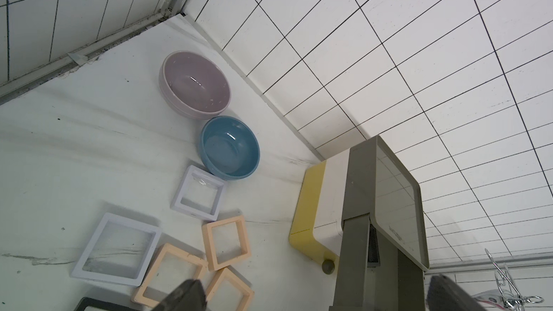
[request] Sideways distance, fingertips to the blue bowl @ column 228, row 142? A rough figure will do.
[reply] 0.16 m left or so.
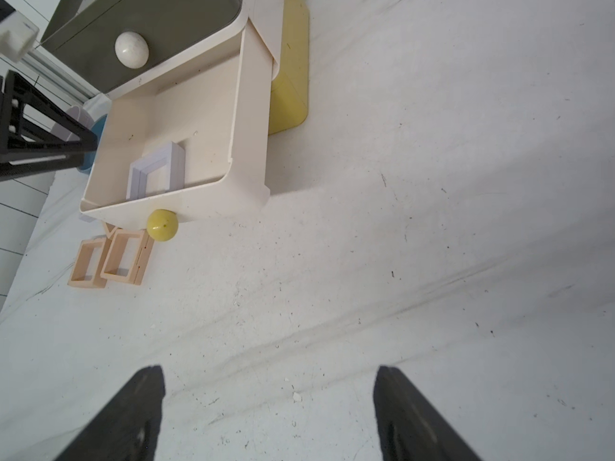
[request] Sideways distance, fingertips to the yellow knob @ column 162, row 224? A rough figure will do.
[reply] 0.10 m left or so.
